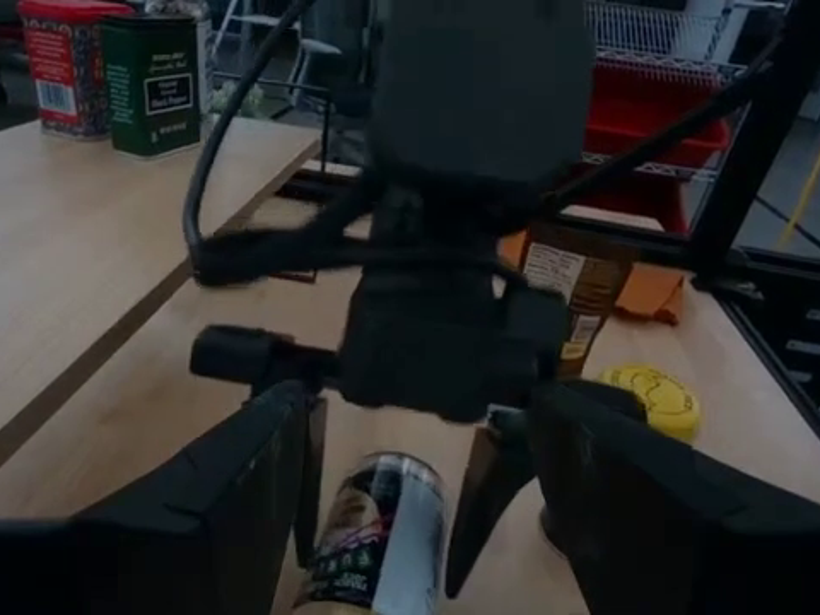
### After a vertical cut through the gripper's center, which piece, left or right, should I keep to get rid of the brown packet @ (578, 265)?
left

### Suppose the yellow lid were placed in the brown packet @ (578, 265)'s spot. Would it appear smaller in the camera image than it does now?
yes

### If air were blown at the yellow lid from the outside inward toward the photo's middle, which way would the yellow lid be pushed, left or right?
left

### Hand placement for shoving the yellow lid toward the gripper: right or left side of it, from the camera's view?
right

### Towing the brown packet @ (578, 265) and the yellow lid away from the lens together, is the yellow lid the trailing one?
yes

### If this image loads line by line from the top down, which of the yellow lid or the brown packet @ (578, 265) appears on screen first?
the brown packet

